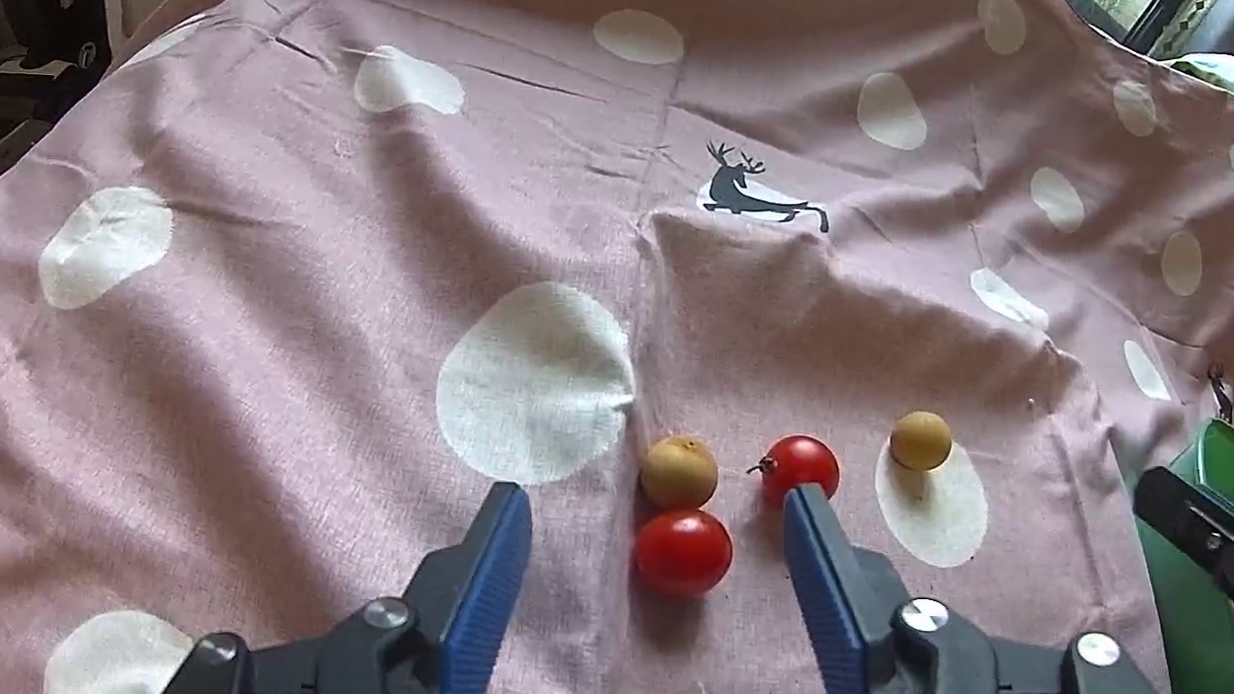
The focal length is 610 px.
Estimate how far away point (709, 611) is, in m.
0.187
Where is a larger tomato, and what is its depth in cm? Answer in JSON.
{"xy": [683, 548], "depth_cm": 17.4}
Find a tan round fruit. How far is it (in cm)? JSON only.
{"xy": [677, 473], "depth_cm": 19.0}
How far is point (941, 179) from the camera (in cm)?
39.8
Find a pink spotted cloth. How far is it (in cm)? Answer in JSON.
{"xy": [584, 129], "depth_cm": 31.3}
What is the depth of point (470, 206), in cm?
22.1
